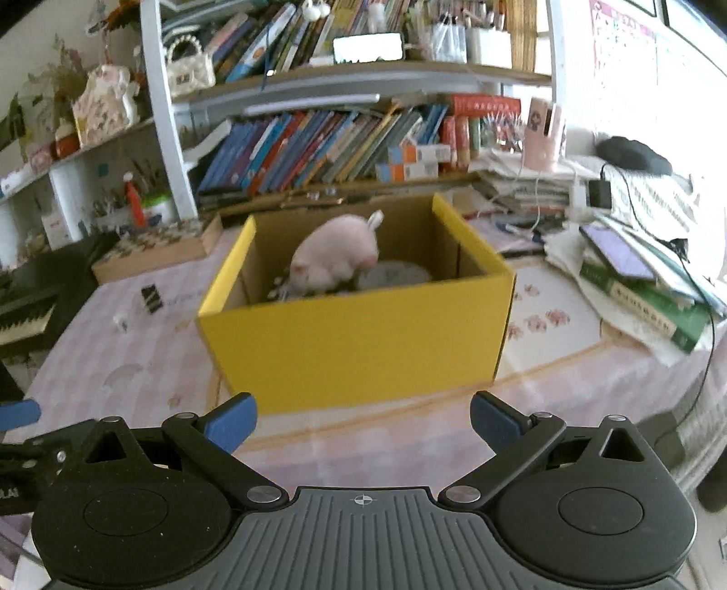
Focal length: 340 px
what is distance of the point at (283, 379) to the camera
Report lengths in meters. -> Roughly 0.271 m
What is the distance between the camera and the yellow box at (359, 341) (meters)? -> Roughly 0.254 m
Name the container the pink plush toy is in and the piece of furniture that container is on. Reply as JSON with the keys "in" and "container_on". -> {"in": "yellow box", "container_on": "table"}
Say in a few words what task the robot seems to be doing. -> Picking or placing items in a box
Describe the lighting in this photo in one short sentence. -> The scene is brightly lit, with the upper right side looking washed out.
